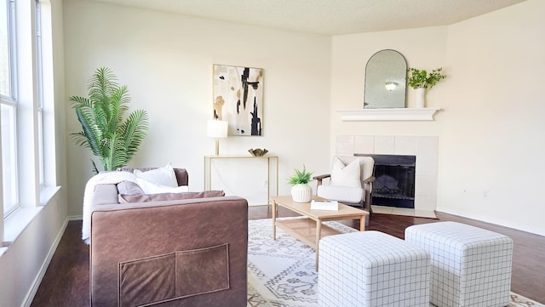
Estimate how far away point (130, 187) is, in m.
2.26
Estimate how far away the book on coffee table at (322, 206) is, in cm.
319.7
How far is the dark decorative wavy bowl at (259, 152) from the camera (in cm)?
532.6
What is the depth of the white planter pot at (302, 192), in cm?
345.5
